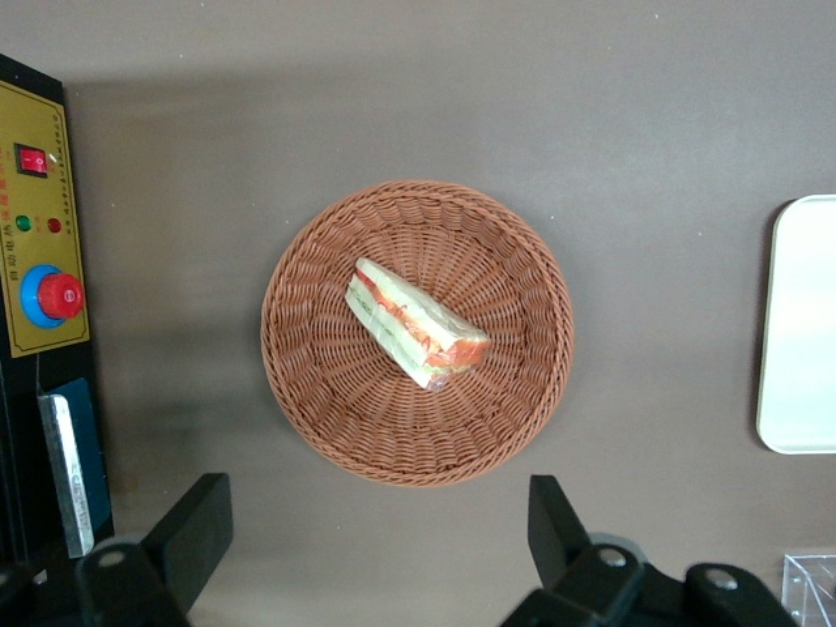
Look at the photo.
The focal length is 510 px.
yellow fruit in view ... NO.
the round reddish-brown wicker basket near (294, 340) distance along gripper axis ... 0.345 metres.
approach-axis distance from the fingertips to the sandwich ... 0.261 metres.
